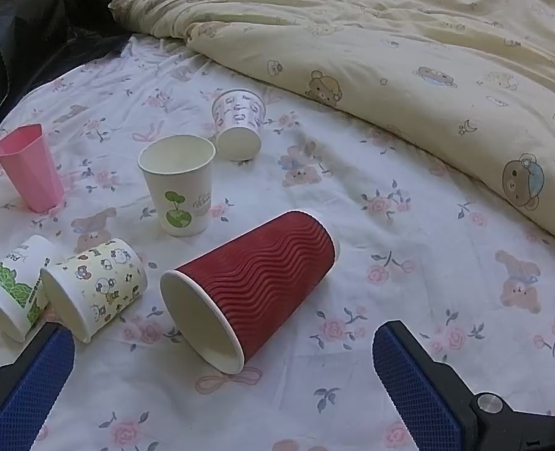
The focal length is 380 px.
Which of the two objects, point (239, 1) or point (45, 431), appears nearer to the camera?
point (45, 431)

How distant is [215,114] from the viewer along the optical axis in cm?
44.5

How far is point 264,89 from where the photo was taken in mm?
560

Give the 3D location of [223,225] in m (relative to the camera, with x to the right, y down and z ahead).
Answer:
(-0.053, 0.000, 0.370)

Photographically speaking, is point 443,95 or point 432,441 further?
point 443,95

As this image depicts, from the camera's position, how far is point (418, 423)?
0.084 m

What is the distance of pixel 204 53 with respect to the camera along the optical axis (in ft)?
2.152

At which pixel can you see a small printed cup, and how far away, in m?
(239, 122), 0.416 m

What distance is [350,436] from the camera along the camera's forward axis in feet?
0.742

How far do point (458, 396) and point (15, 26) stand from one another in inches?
31.75

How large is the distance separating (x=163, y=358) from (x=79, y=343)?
0.244ft

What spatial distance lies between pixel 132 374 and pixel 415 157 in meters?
0.370

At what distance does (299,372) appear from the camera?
26.2 centimetres

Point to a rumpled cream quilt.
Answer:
(453, 70)

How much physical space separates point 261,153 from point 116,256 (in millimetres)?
239

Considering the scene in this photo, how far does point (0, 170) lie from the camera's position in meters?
0.413

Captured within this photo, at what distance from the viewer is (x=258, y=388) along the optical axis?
25.3 centimetres

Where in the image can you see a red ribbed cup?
(248, 284)

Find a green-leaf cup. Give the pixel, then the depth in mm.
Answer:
(12,287), 244 mm

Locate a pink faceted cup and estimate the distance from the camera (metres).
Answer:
[32,168], 0.347 metres

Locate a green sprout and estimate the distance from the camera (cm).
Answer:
(178, 217), 33.9 cm

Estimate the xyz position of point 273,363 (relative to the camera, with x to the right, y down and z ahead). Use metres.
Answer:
(-0.001, 0.102, 0.268)

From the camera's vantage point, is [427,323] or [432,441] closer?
[432,441]
